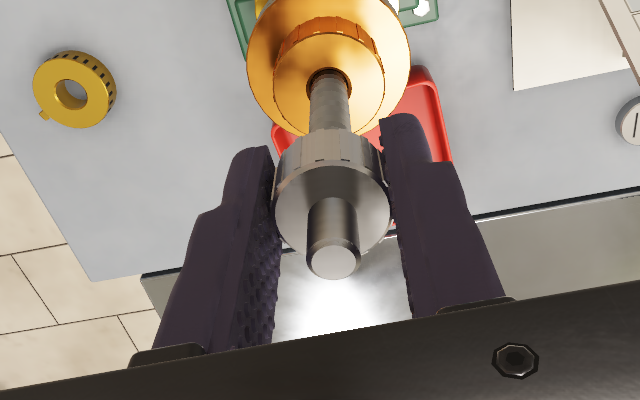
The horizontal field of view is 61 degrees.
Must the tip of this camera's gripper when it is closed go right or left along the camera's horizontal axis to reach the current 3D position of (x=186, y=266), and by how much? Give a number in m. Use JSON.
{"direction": "left", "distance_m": 0.030}

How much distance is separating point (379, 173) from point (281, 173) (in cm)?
2.4

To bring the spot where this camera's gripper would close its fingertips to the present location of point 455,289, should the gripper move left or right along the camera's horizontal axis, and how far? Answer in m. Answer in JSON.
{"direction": "right", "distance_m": 0.018}

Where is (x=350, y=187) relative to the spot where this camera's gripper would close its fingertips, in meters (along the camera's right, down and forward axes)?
(0.004, 0.008, -0.024)

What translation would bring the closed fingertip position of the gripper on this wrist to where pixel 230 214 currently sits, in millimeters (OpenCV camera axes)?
(-23, 14, -32)

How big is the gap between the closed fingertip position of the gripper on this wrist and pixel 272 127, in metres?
0.27

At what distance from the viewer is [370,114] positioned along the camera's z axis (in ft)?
0.68

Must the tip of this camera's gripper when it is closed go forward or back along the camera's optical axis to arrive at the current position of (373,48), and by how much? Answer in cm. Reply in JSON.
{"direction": "forward", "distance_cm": 4.8}

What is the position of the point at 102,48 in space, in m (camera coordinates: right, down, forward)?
(-0.169, -0.118, 0.421)

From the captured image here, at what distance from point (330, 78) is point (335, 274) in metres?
0.09

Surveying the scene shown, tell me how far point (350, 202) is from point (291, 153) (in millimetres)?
20

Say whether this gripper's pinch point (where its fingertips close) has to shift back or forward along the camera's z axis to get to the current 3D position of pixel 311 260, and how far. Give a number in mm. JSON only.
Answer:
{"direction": "back", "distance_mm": 35}

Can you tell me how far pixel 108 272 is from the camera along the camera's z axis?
54.6cm

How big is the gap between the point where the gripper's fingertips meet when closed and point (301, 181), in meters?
0.03

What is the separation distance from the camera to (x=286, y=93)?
0.20 m

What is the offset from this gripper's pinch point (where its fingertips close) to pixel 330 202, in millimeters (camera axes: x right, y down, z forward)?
(0, 11, -26)

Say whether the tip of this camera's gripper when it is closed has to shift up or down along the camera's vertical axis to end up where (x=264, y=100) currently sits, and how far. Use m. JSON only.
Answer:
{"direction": "up", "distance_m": 0.031}

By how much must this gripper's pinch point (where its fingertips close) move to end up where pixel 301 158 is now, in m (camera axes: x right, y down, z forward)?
(-0.007, 0.001, -0.023)

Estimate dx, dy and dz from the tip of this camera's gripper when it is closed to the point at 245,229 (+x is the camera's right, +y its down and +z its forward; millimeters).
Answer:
(-19, 17, -36)

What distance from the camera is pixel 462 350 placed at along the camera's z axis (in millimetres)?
60
